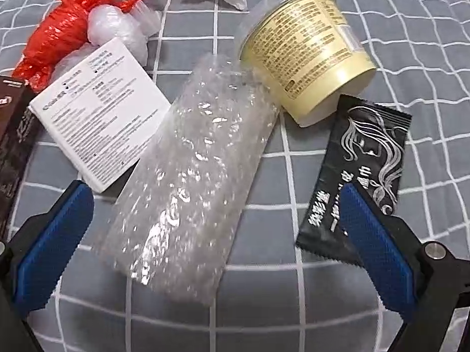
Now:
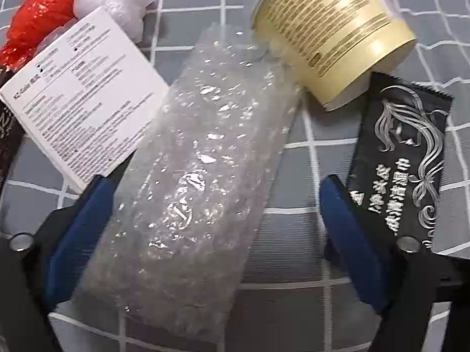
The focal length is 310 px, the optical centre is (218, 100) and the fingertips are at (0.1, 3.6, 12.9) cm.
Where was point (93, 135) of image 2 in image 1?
[109, 142]
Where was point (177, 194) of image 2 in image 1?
[176, 188]
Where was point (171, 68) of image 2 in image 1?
[172, 88]
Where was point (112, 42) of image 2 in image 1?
[126, 67]
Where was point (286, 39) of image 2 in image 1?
[266, 68]
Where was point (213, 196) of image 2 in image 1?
[204, 193]
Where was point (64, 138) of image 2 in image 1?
[85, 144]
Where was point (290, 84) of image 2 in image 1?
[268, 104]
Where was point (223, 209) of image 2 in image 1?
[211, 204]
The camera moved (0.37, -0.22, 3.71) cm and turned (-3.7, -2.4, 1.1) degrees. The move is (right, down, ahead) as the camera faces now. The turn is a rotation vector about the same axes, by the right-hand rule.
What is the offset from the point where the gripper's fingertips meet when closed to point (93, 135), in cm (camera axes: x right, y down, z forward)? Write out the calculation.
In image 1: (109, 142)
Lens distortion: small
With the camera's turn undone = (109, 142) rotated by (3.7, 2.4, -1.1) degrees = (125, 123)
Parallax in x = 125 - 93 = 32 px
Pixels from centre = 125 - 218 = -93 px
Depth = (focal length * move right - pixels from centre * move ahead) / parallax = (310 * 0.37 - (-93) * 3.71) / 32 = (114.7 - (-345.03)) / 32 = 459.73 / 32 = 14.4 cm
Right of the camera: about -6.2 cm
Down from the camera: about 1.7 cm
From the fingertips = (right, down, depth) - fingertips = (-6.2, 1.7, 14.4) - (0.1, 3.6, 12.9) = (-6.3, -1.9, 1.5) cm
Would the fingertips close on that exact spot? no
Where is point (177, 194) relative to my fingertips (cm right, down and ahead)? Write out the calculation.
In image 1: (176, 188)
Lens distortion: small
With the camera's turn undone = (176, 188) rotated by (3.7, 2.4, -1.1) degrees = (191, 167)
Parallax in y = 167 - 194 = -27 px
Pixels from centre = 167 - 100 = 67 px
Depth = (focal length * move down - pixels from centre * move ahead) / parallax = (310 * (-0.22) - 67 * 3.71) / (-27) = (-68.2 - 248.57) / (-27) = -316.77 / (-27) = 11.7 cm
Right of the camera: about -1.6 cm
Down from the camera: about 3.7 cm
From the fingertips = (right, down, depth) - fingertips = (-1.6, 3.7, 11.7) - (0.1, 3.6, 12.9) = (-1.7, 0.1, -1.2) cm
Would the fingertips close on that exact spot? yes
